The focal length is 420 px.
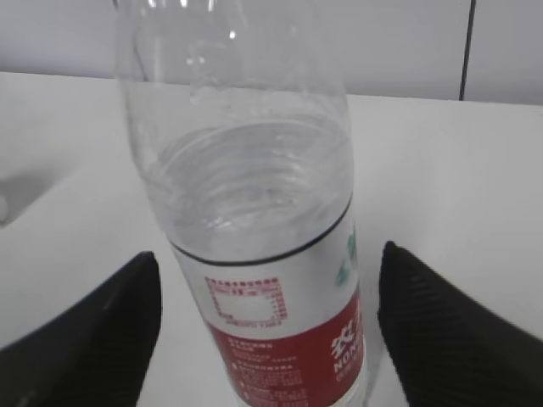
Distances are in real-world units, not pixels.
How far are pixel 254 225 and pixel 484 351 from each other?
0.196 ft

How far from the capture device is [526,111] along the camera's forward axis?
0.384 m

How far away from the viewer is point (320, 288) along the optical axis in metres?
0.128

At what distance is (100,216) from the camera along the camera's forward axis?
1.180ft

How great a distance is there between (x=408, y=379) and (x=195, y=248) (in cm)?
6.3

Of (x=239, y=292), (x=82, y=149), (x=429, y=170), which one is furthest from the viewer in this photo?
(x=82, y=149)

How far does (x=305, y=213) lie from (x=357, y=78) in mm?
381

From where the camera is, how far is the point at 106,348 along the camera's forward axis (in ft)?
0.268

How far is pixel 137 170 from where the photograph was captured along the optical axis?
400 millimetres

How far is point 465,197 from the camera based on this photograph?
0.305 meters

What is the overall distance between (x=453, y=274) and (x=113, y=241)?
9.75 inches

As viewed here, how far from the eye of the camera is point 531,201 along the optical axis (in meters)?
0.291

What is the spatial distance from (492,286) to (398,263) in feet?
0.546

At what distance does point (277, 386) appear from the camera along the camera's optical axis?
0.503ft

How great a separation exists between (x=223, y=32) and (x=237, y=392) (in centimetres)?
42.1

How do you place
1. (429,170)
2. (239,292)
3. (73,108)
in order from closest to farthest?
1. (239,292)
2. (429,170)
3. (73,108)

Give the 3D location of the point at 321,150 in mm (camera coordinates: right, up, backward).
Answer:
(44, 35, -383)

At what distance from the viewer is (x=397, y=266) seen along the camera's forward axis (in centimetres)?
10.8

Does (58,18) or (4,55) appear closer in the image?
(58,18)

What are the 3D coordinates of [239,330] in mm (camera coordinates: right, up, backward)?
(-11, -46, -134)

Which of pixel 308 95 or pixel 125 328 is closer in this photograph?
pixel 125 328

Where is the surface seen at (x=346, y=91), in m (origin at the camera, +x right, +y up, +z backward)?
(0.084, 0.111, -0.476)

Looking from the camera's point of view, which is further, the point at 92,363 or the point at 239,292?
the point at 239,292
